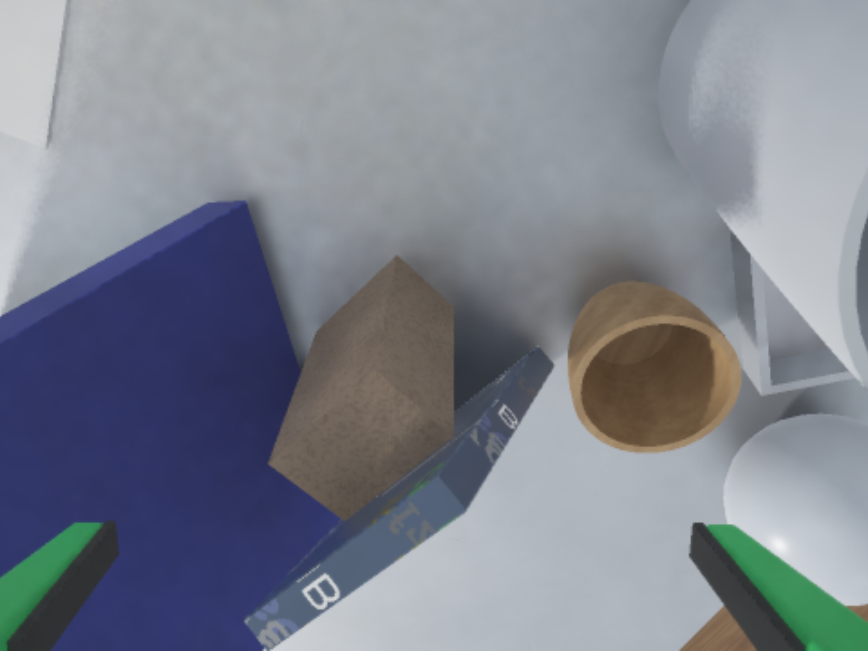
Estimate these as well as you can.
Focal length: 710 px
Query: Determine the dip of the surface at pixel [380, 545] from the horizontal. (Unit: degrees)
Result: 23°.
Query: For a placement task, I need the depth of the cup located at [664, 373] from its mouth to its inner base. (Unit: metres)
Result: 0.041 m.
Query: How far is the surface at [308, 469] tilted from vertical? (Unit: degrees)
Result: 90°.
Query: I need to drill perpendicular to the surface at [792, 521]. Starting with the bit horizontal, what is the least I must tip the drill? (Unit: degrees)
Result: 40°.
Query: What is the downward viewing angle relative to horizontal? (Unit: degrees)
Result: 62°.
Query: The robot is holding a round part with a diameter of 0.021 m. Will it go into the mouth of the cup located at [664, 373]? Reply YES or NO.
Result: YES.
